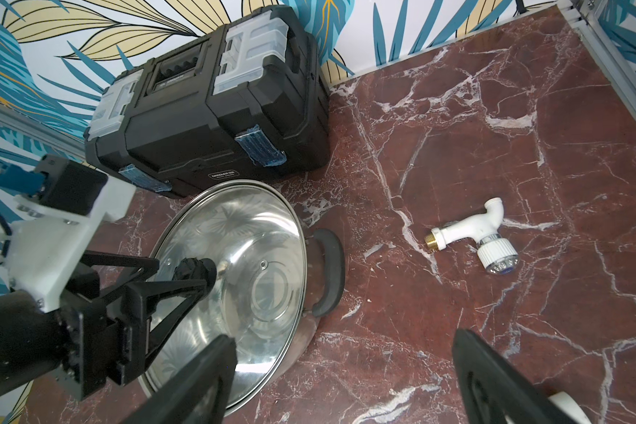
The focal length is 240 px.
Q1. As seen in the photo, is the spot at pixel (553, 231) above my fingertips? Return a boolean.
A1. True.

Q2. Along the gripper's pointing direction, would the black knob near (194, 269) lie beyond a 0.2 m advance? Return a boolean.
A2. false

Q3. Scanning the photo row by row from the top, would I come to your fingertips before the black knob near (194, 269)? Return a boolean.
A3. False.

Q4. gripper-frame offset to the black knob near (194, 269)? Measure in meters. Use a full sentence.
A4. The TCP reaches the black knob near (194, 269) after a tool-frame translation of 0.165 m to the left, 0.094 m down and 0.146 m forward.

